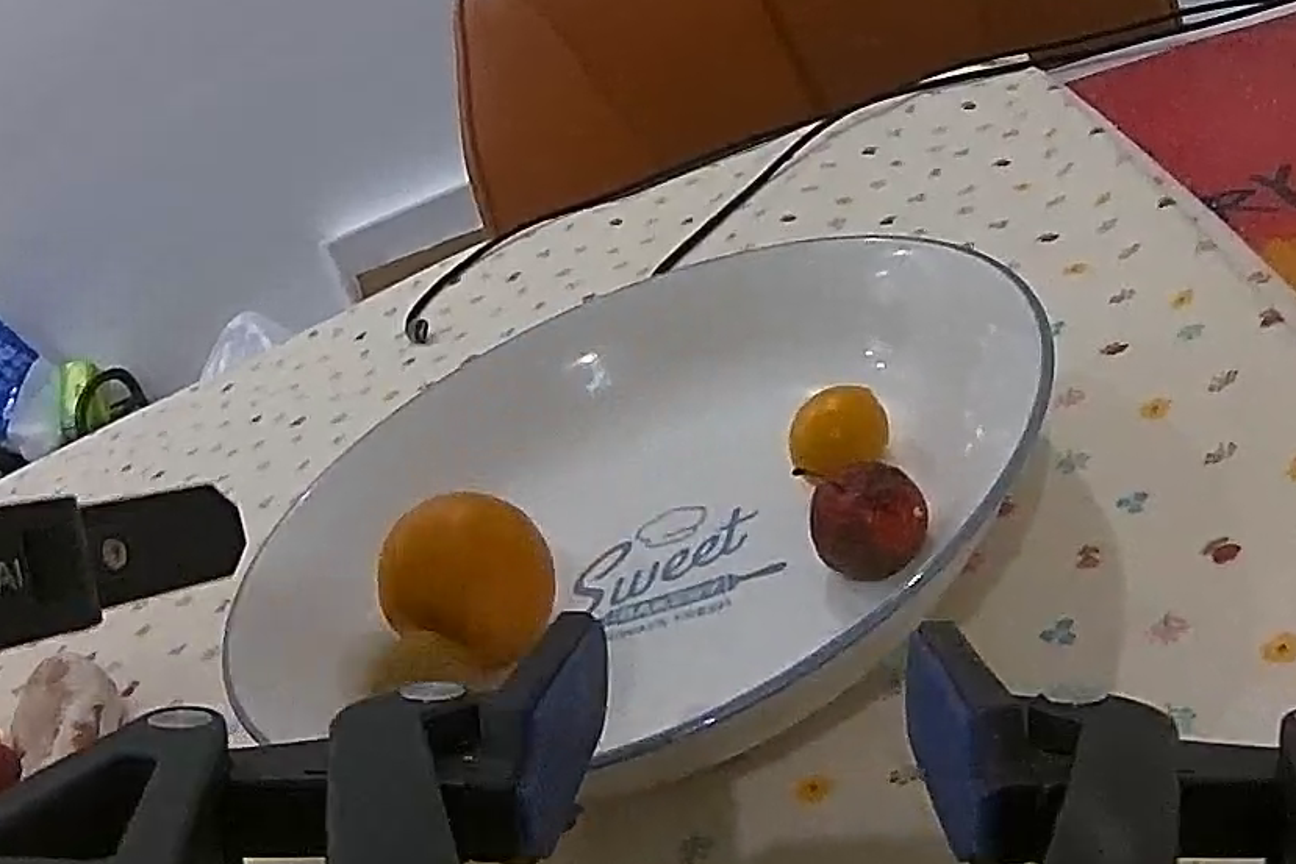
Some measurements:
<question>In a left-right mirrored copy of the photo, which side of the small orange at pixel [469, 575] is the dark red fruit at pixel [869, 513] on, right or left?</question>
<answer>left</answer>
<question>If the image were flipped left-to-right, on which side of the small orange at pixel [469, 575] would the small yellow fruit at pixel [843, 427] be, left or right?</question>
<answer>left</answer>
<question>Would someone who claims the small yellow fruit at pixel [843, 427] lies right of the image centre be mistaken?</question>
<answer>no</answer>
